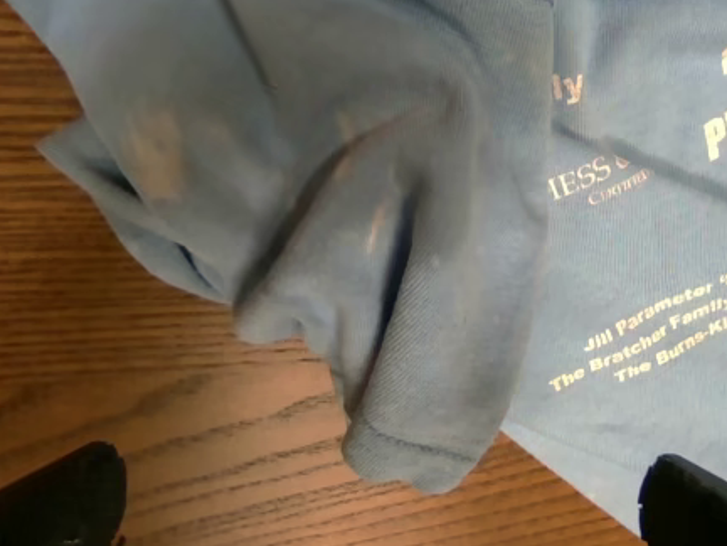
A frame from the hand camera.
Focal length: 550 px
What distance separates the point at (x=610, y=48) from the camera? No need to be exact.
The camera is 14 cm from the point at (x=610, y=48).
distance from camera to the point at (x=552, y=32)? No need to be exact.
It's roughly 13 cm from the lens.
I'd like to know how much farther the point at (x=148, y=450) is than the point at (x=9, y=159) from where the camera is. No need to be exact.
The point at (x=148, y=450) is farther by 3 cm.
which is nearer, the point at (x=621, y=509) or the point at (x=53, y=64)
The point at (x=53, y=64), by the look of it.
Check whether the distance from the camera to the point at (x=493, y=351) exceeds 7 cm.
Yes.
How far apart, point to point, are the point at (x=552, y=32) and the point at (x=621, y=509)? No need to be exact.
That's roughly 18 cm.
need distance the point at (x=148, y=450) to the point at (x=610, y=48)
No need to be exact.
~18 cm
